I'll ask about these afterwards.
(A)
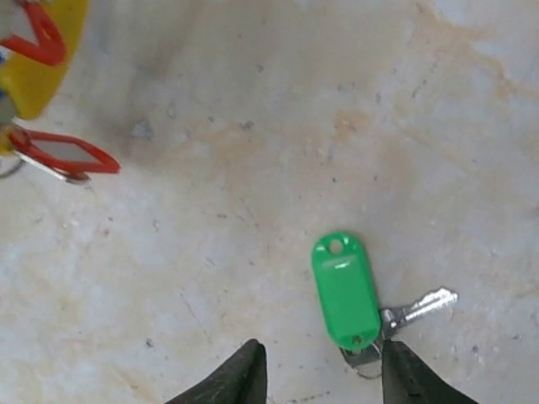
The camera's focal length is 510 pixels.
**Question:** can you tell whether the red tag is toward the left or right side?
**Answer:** Left.

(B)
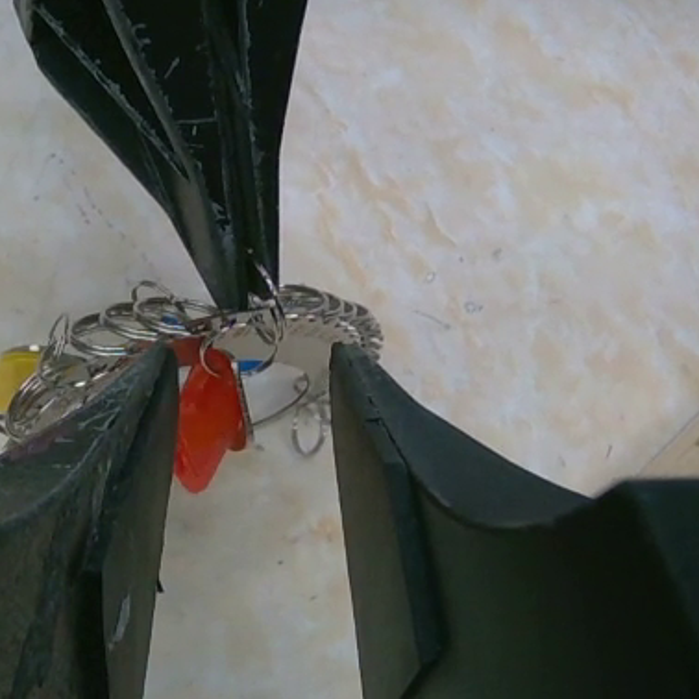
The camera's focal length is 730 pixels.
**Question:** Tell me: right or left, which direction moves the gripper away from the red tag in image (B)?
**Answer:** Right.

